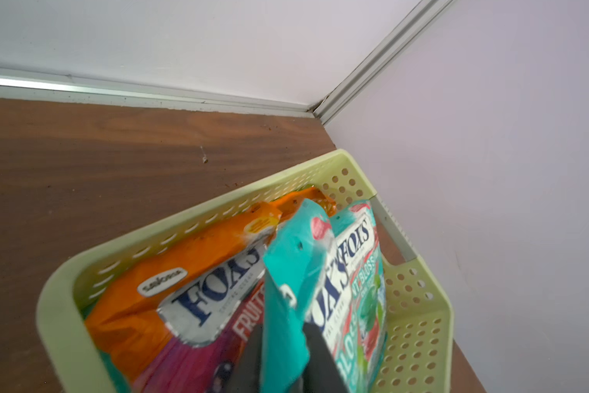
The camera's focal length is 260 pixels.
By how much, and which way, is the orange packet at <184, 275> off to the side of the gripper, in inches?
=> 2.0 in left, more or less.
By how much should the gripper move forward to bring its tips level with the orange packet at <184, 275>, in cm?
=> Roughly 4.0 cm ahead of the tips.
